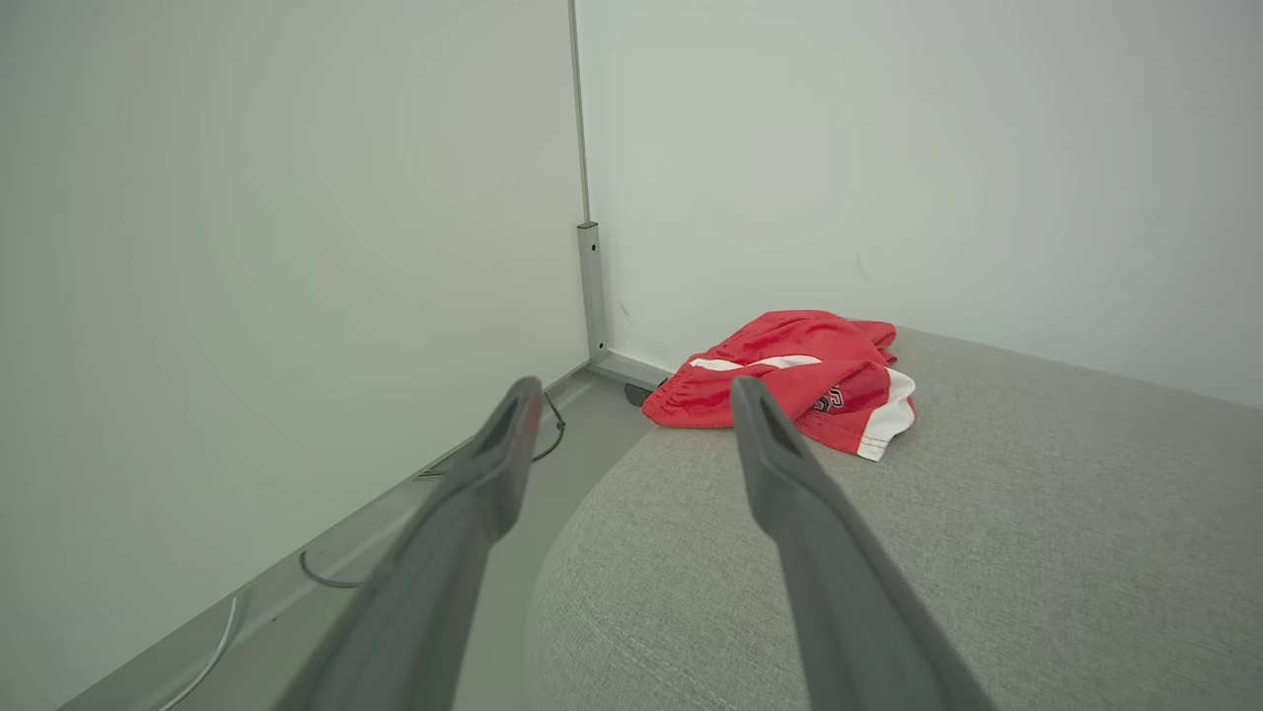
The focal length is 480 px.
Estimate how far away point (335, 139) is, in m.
0.527
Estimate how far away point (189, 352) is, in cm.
46.5
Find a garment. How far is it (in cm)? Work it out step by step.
Position in the image: (789, 381)
Endpoints: (688, 360), (911, 396)
Span in the image = √((911 − 688)² + (396 − 360)²) = 226 px
Actual span ≈ 19.1 cm
Depth = focal length × actual span ÷ span in the image = 480 × 19.1 ÷ 226 = 40.6 cm
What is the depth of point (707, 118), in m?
0.744
